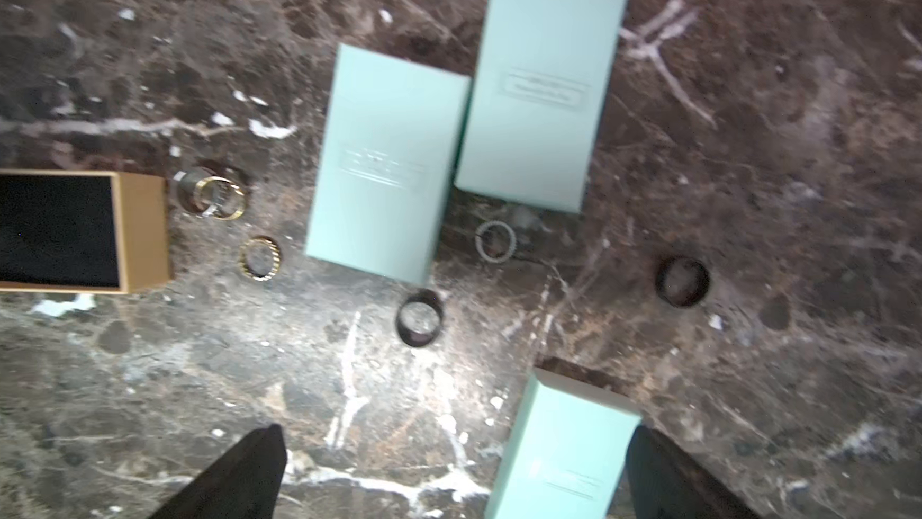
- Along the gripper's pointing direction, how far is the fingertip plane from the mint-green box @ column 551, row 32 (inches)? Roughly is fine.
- Roughly 4 in.
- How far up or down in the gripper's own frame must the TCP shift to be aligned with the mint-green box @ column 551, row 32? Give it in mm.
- Shift 95 mm up.
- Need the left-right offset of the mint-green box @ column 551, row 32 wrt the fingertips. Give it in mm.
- 36 mm right, more or less.
